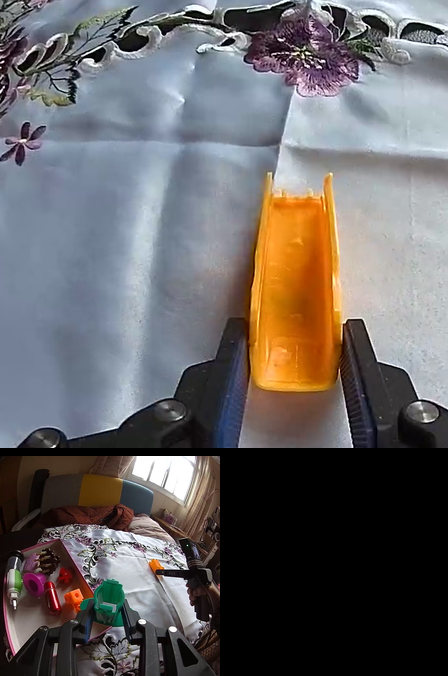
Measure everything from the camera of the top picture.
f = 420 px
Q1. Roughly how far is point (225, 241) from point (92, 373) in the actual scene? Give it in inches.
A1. Roughly 2.7 inches.

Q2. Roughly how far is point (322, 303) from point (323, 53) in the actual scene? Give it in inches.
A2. Roughly 5.0 inches.

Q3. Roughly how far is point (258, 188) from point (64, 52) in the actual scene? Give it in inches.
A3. Roughly 6.7 inches.

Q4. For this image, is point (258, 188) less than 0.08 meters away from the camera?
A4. No.

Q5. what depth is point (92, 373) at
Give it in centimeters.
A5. Roughly 13.8 centimeters.

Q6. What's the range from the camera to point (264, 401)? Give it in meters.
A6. Roughly 0.123 meters.

